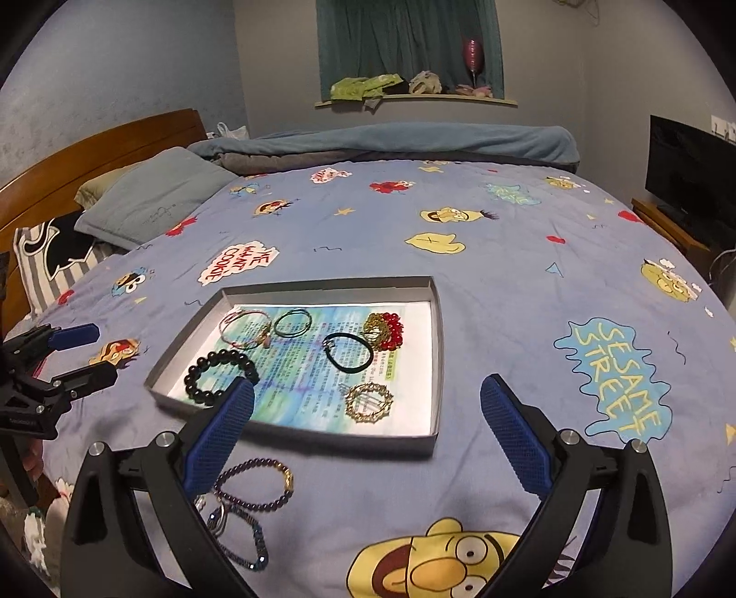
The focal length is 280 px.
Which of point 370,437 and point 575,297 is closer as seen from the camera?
point 370,437

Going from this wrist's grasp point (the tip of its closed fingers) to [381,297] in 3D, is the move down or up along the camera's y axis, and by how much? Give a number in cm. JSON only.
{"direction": "up", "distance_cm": 4.2}

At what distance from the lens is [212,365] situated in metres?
0.290

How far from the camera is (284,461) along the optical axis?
19.3 cm

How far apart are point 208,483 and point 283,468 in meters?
0.145

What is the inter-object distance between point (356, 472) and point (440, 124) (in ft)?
4.122

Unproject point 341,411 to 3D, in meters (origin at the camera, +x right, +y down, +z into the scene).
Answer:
(-0.019, 0.093, 0.227)

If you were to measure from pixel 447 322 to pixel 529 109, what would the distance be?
2.361 metres

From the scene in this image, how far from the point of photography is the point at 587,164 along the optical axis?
1.663m

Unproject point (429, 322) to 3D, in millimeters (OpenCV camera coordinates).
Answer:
(70, 22, 299)

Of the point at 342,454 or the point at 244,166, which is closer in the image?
the point at 342,454

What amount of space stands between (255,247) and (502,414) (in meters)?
0.548

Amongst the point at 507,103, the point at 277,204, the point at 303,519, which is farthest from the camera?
the point at 507,103

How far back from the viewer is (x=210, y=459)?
6.7 cm

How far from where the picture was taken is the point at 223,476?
184 millimetres

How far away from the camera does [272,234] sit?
0.581 meters

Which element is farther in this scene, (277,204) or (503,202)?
(277,204)

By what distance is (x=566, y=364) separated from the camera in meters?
0.224

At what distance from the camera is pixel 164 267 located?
1.729 feet

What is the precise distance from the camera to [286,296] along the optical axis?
361mm

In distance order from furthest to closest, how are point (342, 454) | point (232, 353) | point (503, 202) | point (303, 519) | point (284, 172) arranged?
point (284, 172)
point (503, 202)
point (232, 353)
point (342, 454)
point (303, 519)

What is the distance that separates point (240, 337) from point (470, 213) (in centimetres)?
49.5

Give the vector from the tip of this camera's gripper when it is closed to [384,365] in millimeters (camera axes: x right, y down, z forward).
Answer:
(19, 23, 134)

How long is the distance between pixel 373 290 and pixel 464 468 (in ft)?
0.725

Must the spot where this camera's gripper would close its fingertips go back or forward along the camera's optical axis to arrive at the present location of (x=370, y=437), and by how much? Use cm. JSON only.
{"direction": "forward", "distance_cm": 4.1}

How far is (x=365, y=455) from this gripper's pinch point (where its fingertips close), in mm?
96

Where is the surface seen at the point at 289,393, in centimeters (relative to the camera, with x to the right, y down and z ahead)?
(-7.0, 8.6, 25.1)
